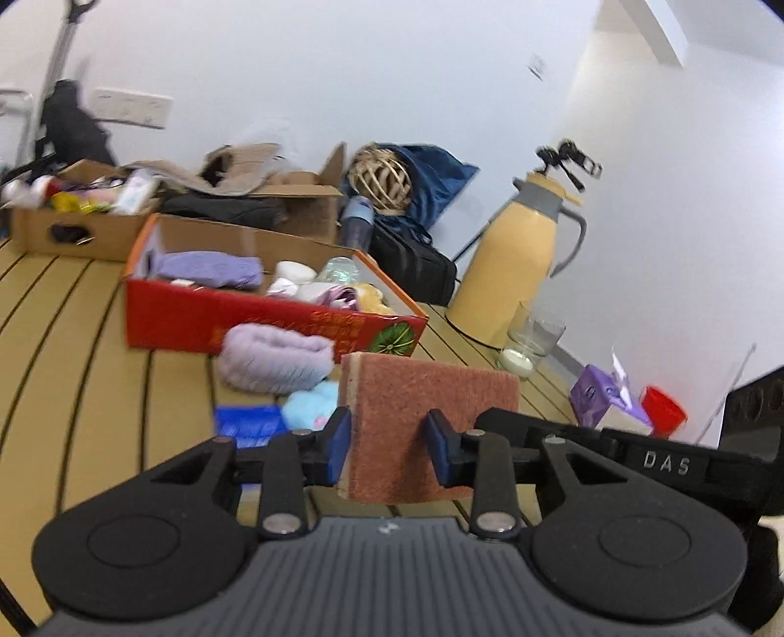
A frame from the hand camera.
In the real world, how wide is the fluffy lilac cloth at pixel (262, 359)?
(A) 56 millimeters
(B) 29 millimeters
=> A
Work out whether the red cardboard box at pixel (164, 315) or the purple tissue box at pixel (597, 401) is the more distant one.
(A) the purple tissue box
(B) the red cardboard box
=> A
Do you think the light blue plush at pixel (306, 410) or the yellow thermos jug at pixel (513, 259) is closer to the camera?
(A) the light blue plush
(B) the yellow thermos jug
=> A
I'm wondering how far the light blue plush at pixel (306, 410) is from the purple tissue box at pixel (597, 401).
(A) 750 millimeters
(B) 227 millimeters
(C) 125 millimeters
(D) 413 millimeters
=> D
